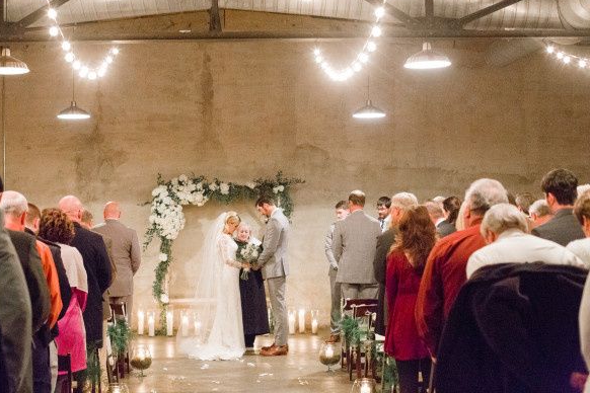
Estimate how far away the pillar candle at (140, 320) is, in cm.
1160.9
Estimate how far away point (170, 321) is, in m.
11.594
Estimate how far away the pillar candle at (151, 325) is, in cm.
1144.5
